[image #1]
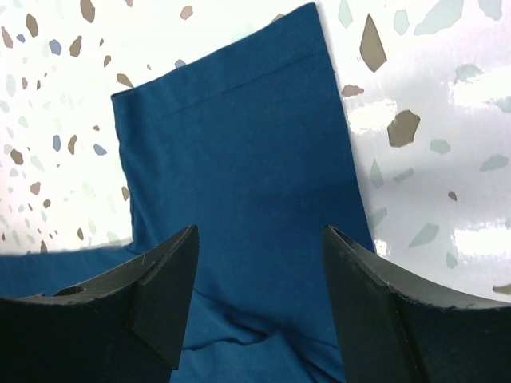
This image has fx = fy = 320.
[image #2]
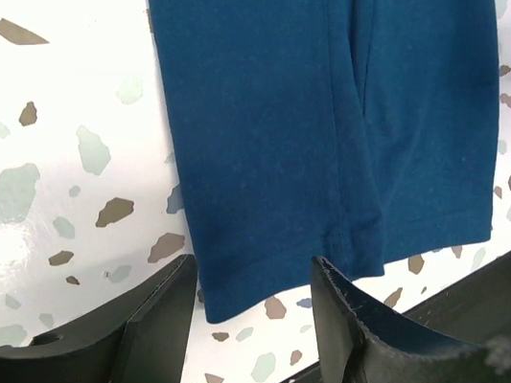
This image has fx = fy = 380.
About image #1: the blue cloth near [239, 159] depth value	204 millimeters.
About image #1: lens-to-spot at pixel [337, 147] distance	175 millimeters.
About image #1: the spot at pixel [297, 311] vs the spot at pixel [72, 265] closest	The spot at pixel [297, 311].
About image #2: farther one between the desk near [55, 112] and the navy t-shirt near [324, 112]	The navy t-shirt.
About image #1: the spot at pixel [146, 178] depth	243 millimeters.
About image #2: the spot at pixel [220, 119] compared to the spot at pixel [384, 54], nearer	The spot at pixel [220, 119].
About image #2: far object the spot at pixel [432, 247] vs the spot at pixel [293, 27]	The spot at pixel [432, 247].
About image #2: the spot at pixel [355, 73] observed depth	207 millimeters.
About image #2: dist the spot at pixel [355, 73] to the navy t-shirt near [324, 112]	30 millimeters.
